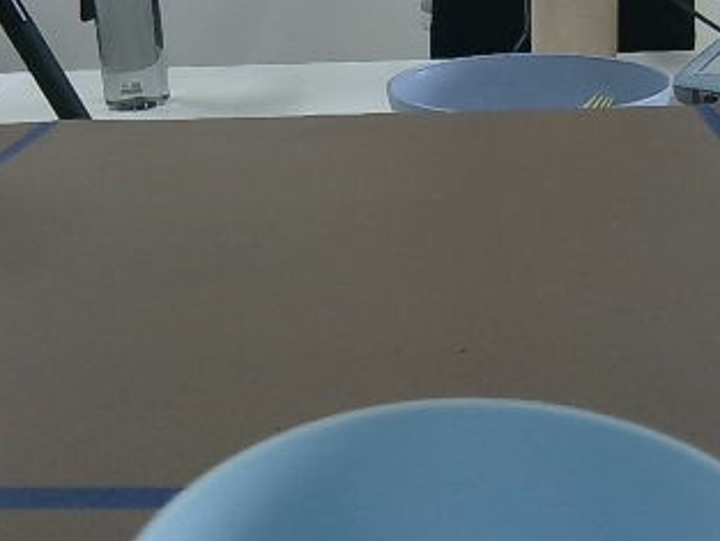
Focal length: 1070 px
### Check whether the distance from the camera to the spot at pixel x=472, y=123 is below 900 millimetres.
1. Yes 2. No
1. Yes

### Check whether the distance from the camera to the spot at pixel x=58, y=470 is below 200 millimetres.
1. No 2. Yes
1. No

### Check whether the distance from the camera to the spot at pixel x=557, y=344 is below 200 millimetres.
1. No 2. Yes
1. No

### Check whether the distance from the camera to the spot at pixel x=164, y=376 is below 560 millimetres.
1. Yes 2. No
1. Yes

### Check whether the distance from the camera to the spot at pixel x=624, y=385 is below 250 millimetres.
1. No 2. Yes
1. No

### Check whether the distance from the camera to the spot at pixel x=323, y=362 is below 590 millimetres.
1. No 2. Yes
2. Yes

